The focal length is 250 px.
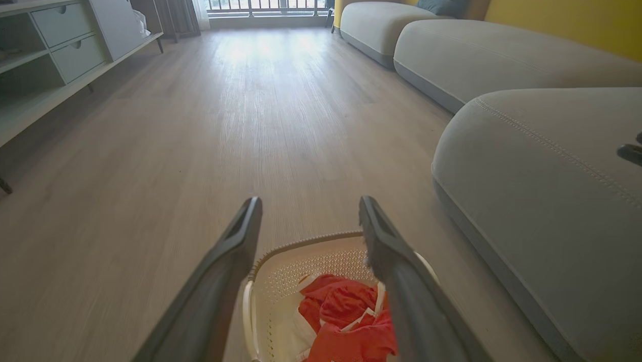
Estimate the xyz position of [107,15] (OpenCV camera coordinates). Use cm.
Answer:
(-113.5, -87.9, 122.2)

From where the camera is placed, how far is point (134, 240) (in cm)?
64.3

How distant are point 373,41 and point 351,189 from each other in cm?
142.9

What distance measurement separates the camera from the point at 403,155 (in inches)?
37.62

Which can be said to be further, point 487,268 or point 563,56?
point 563,56

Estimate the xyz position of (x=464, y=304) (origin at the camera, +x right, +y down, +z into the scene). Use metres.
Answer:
(0.308, 0.266, 0.535)

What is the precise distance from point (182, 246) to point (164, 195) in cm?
22.5

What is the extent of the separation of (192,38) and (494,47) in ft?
8.932

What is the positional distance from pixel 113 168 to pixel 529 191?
47.03 inches

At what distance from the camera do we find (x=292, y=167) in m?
0.882

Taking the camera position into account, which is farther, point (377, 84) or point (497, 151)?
point (377, 84)

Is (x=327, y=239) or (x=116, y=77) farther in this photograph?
(x=116, y=77)

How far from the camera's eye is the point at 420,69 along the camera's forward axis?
1324 mm

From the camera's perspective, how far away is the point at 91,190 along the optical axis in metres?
0.777

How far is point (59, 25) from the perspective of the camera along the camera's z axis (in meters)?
0.938

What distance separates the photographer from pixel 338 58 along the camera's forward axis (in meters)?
1.949

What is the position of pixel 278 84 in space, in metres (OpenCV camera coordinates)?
(-0.257, -0.583, 1.493)

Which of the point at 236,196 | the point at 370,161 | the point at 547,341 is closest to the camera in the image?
the point at 547,341

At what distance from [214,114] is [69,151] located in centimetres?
58.7

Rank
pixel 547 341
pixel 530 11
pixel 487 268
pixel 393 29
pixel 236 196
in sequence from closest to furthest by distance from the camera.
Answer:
1. pixel 547 341
2. pixel 487 268
3. pixel 236 196
4. pixel 530 11
5. pixel 393 29

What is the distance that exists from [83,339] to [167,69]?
70.27 inches

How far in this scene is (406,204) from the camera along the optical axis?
2.499ft

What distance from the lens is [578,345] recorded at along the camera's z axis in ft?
1.188
